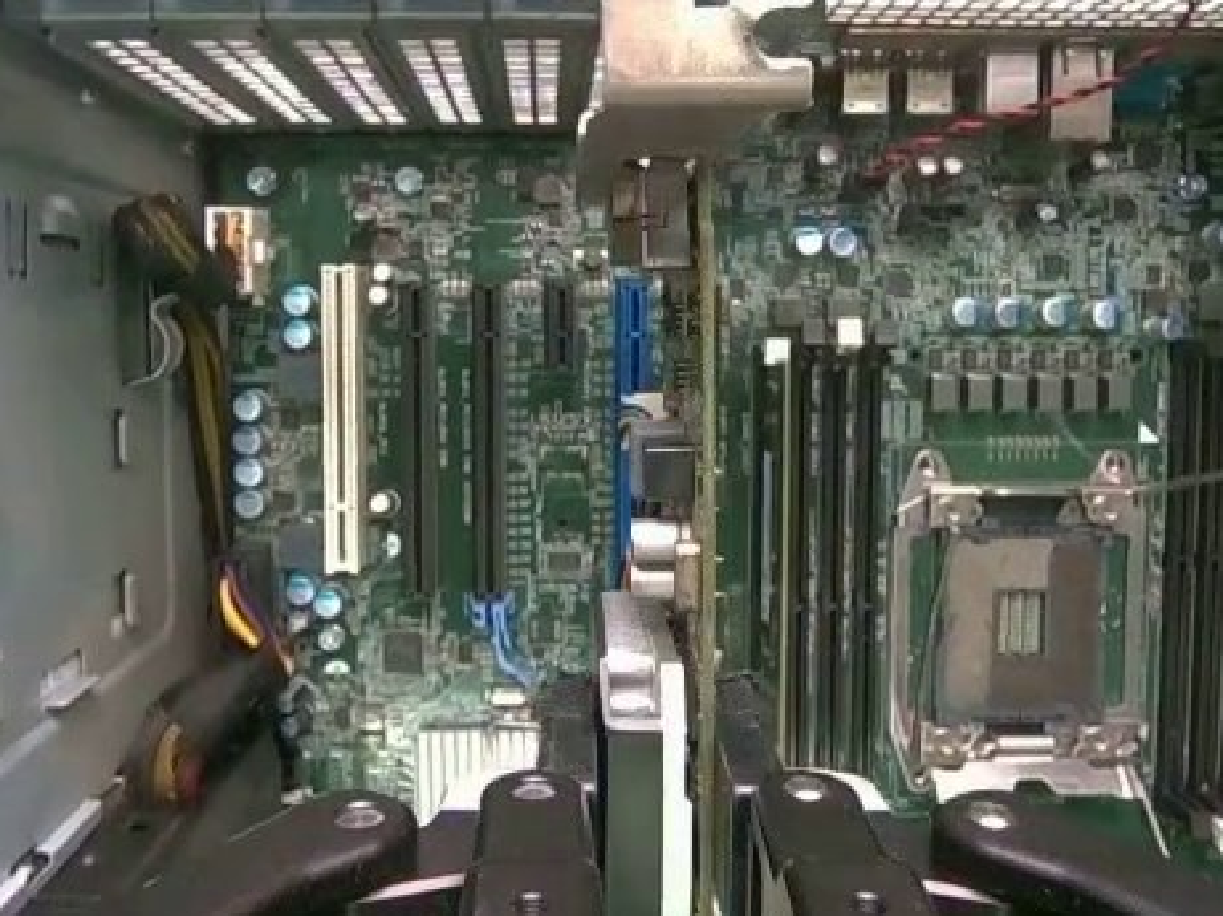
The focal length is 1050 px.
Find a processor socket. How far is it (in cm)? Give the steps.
Pixel: (1020, 633)
Opposite edges: (890, 623), (1144, 626)
Apparent size = √((1144 - 890)² + (626 - 623)²) = 254 px
Actual size ≈ 7.8 cm
Distance from the camera = focal length × actual size / apparent size = 1050 × 7.8 / 254 = 32.2 cm
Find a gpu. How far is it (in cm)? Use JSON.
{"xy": [651, 699], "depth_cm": 13.7}
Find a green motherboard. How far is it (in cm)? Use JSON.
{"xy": [537, 410], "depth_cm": 30.2}
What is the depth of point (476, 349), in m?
0.29
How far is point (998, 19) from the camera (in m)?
0.26
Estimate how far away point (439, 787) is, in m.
0.30
